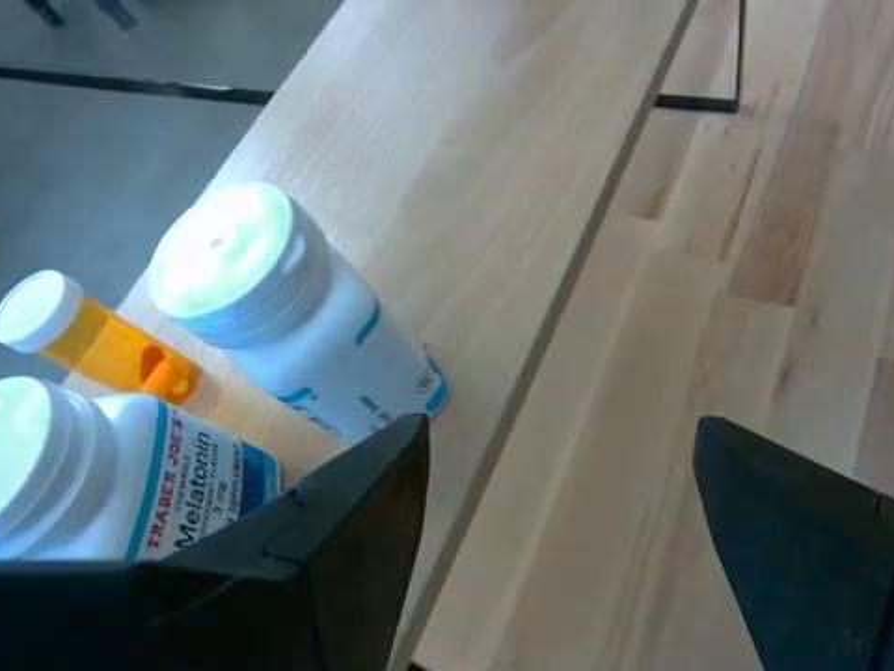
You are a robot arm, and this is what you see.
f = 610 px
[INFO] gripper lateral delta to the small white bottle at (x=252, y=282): Left: 6.9 cm
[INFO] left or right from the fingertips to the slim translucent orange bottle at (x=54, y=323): Left
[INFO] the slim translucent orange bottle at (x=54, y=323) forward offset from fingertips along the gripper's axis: 7.7 cm
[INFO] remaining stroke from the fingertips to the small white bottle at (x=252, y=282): 3.1 cm
